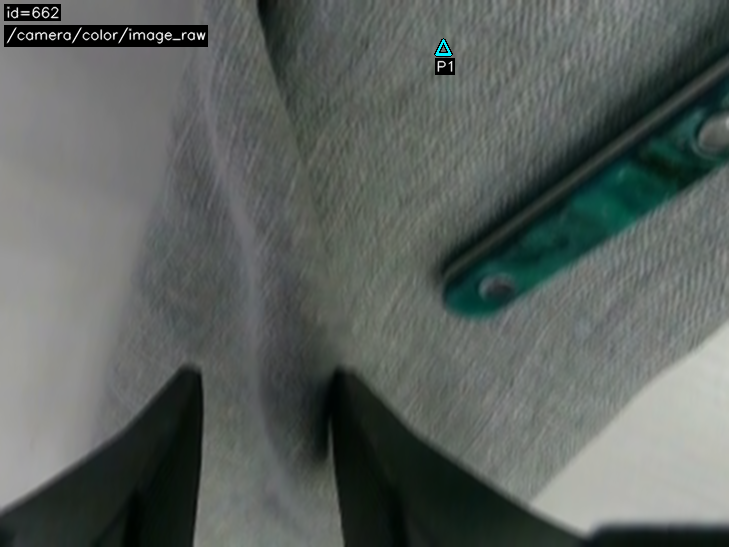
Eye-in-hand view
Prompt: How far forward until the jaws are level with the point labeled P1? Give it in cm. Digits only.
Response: 1.5

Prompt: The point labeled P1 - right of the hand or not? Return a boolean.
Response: True

